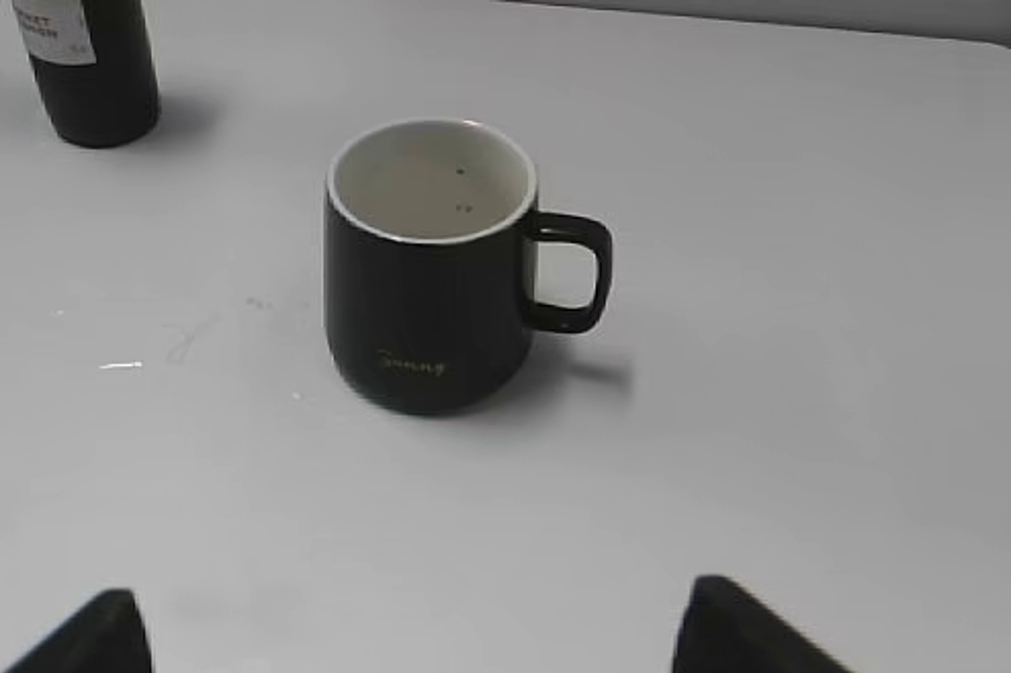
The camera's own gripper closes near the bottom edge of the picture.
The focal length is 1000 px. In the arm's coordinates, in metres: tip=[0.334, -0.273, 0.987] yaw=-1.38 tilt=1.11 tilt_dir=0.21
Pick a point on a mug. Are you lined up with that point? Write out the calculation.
Mug: at (453, 326)
Going straight down, the gripper lands: below the picture
Offset right in the picture ≈ 0.011 m
Offset up in the picture ≈ 0.215 m
Picture right, in the arm's axes = (cos(yaw), sin(yaw)) = (cos(-1.38), sin(-1.38)) = (0.190, -0.982)
Picture up, in the arm's axes = (-sin(yaw), cos(yaw)) = (0.982, 0.190)
Move = offset right × picture right + offset up × picture up = 0.011 × (0.190, -0.982) + 0.215 × (0.982, 0.190) = (0.213, 0.030) m
New position = tip + move = (0.334, -0.273) + (0.213, 0.030) = (0.547, -0.243) m
Distance to move = √(0.213² + 0.030²) = 0.215 m
Lined up (within 0.02 m)? 0.215 ≥ 0.02, so no
